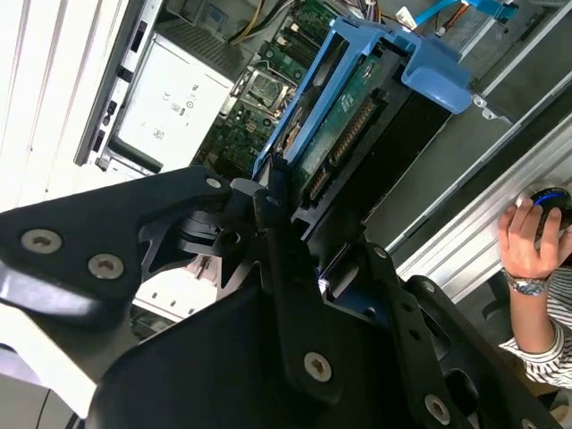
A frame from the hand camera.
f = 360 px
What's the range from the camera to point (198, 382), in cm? 5.9
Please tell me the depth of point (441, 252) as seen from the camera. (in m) 0.615
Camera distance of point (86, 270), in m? 0.065
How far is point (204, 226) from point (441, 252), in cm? 59.3
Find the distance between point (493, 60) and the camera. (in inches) 17.3
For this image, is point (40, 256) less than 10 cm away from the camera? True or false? True
